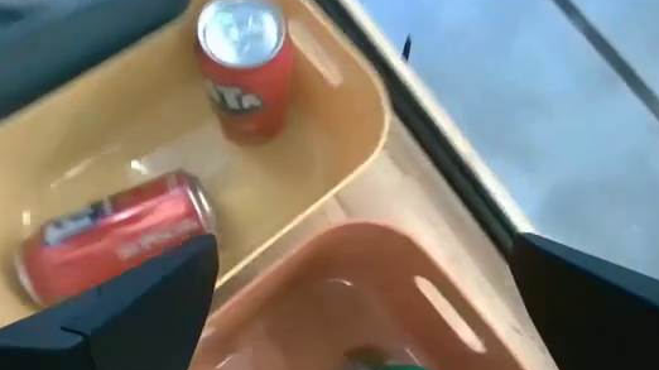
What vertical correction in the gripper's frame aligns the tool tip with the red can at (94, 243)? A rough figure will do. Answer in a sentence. Move the gripper 8 cm down.
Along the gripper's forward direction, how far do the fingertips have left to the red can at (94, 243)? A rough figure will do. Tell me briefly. 14 cm along the approach axis.
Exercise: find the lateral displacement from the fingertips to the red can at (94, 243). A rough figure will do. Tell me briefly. Just about 17 cm to the left.
